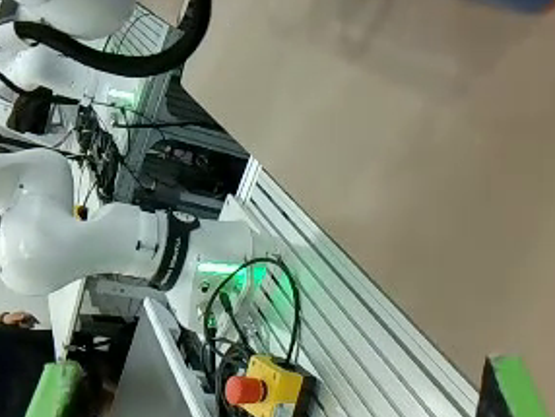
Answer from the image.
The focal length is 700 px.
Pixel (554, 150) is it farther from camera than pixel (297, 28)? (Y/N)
N
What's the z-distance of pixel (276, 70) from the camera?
0.847 meters
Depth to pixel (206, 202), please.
2.514 meters
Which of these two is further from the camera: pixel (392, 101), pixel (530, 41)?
pixel (392, 101)
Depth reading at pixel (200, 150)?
2.600 meters
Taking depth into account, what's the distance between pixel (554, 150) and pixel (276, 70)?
0.472 meters
